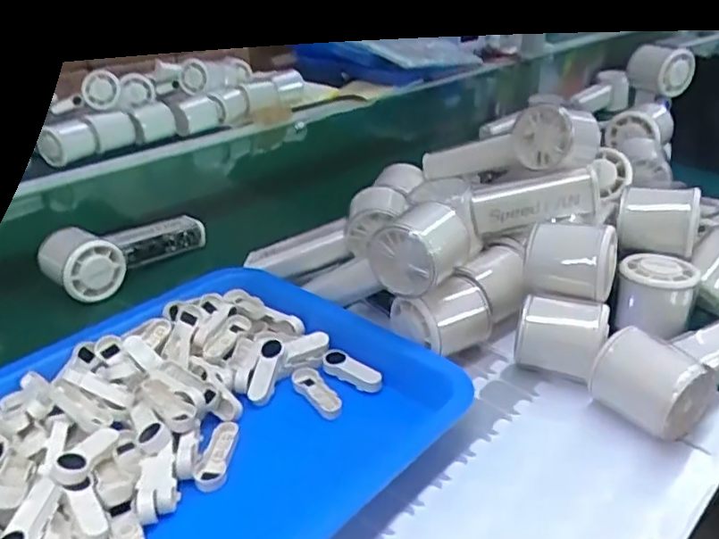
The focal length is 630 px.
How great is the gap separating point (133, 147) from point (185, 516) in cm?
75.4

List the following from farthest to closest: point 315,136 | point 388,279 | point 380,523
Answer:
point 315,136 → point 388,279 → point 380,523

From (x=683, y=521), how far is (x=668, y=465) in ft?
0.135

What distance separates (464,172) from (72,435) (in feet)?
1.276

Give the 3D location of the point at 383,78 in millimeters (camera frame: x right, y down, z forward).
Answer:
(48, -383, 1267)

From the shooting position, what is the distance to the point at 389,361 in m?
0.449

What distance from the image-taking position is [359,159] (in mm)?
1089

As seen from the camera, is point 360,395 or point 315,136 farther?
point 315,136

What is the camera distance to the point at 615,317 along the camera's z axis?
1.735 feet

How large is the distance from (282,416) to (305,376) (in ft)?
0.124

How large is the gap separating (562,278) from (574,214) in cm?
8.0

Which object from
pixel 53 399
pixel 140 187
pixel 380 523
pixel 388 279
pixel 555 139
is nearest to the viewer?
pixel 380 523

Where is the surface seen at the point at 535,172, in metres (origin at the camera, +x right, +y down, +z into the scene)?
(0.147, -0.081, 0.527)

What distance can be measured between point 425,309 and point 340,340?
0.071 m

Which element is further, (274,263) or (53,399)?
(274,263)

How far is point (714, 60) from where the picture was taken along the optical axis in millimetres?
805

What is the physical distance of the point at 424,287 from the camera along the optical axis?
1.447ft

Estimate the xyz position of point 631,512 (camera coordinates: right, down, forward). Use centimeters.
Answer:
(15.9, 14.2, 36.7)

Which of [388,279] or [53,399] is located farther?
[388,279]

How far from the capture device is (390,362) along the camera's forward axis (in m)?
0.449

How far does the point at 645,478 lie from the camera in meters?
0.386

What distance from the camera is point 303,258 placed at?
1.799ft

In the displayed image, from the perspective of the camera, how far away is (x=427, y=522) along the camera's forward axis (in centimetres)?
35.9
